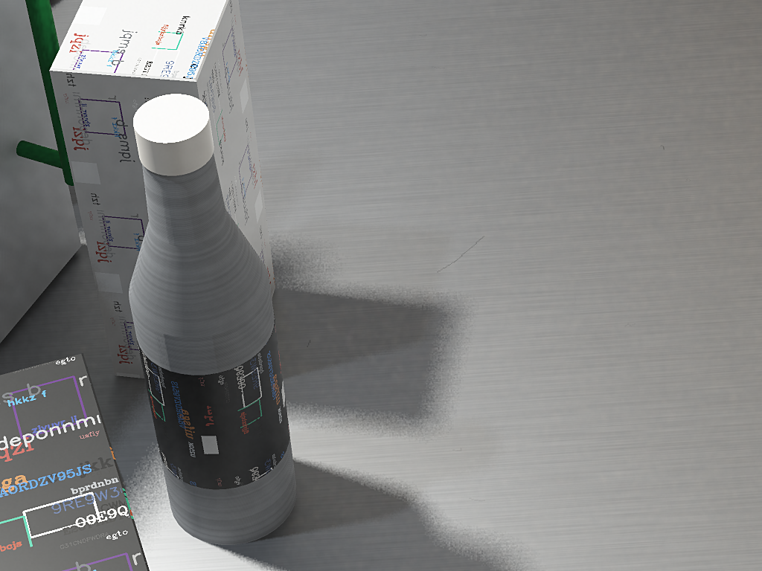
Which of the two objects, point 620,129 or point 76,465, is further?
point 620,129

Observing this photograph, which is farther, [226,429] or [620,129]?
[620,129]

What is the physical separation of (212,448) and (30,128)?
213mm

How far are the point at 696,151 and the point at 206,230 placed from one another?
38.4 cm

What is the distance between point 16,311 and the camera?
1052 millimetres

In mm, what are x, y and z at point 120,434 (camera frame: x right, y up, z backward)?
(-127, -73, -1000)

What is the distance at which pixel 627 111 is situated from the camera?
1.15 metres

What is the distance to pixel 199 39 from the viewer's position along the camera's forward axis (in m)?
0.90

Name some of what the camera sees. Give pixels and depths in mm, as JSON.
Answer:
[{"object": "bottle", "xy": [207, 339], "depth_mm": 853}]

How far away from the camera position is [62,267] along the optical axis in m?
1.08

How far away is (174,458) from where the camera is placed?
91.6cm

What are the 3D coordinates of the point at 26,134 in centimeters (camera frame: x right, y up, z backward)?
(-17.5, 7.5, -101.3)

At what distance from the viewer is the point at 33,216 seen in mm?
1041

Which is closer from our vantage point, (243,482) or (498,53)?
(243,482)

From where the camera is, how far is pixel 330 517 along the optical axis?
0.96m

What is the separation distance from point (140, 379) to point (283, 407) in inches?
5.17

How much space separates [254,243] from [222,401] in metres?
0.15

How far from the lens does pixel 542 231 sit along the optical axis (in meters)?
1.09
